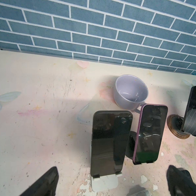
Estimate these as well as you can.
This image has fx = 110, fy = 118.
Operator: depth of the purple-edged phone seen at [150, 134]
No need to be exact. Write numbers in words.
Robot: twenty-seven centimetres
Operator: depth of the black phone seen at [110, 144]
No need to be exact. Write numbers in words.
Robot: twenty-one centimetres
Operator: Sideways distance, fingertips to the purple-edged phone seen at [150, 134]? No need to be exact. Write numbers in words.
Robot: right ten centimetres
